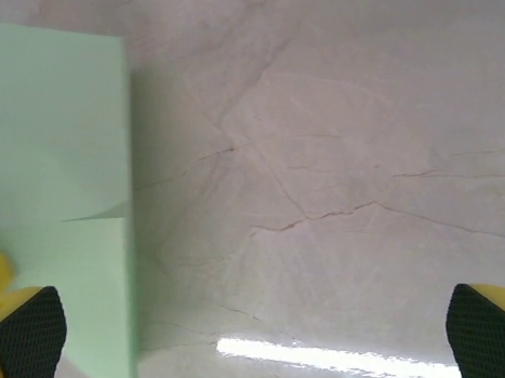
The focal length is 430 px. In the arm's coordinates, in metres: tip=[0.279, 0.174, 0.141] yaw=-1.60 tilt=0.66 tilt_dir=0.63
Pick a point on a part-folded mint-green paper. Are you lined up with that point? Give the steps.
Part-folded mint-green paper: at (18, 145)
Going straight down, the gripper lands at: (367, 227)
Error right in the picture ≈ -0.148 m
Error up in the picture ≈ 0.044 m
Picture right, in the arm's axes = (cos(yaw), sin(yaw)) = (cos(-1.60), sin(-1.60)) = (-0.029, -1.000)
Picture up, in the arm's axes = (-sin(yaw), cos(yaw)) = (1.000, -0.029)
Move = error right · picture right + error up · picture up = -0.148 · (-0.029, -1.000) + 0.044 · (1.000, -0.029) = (0.048, 0.147) m
Target = tip + move = (0.279, 0.174) + (0.048, 0.147) = (0.327, 0.321) m
Length of the move = √(0.048² + 0.147²) = 0.155 m
Lined up (within 0.02 m)? 0.155 ≥ 0.02, so no
